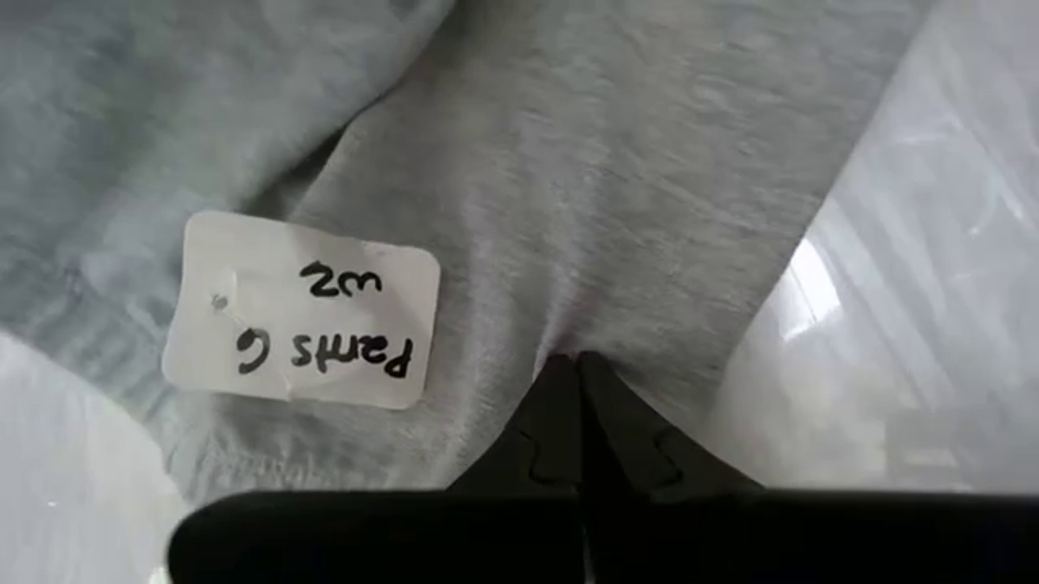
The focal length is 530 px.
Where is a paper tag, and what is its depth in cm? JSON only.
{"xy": [304, 315], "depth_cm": 11.1}
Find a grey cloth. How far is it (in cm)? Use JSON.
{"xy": [601, 148], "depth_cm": 10.6}
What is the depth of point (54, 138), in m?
0.124
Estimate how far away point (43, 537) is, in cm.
12.8
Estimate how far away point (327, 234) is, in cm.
11.1
